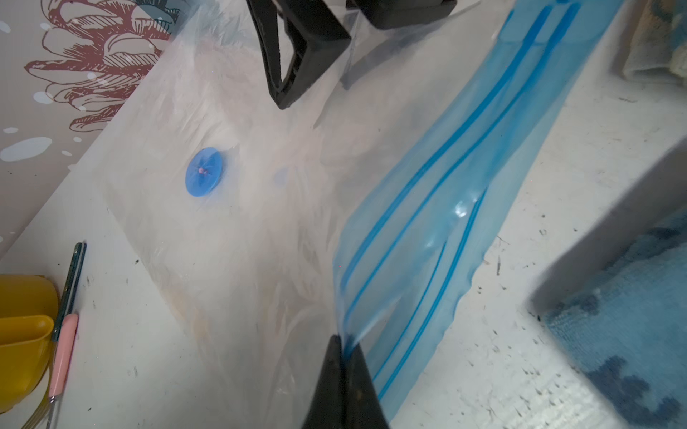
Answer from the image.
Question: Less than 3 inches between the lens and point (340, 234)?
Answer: no

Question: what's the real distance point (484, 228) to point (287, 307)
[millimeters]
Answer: 159 millimeters

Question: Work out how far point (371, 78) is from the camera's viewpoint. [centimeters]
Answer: 21.9 centimeters

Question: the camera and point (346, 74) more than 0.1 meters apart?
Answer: yes

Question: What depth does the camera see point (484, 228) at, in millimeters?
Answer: 160 millimeters

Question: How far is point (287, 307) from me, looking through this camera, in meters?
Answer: 0.200 meters

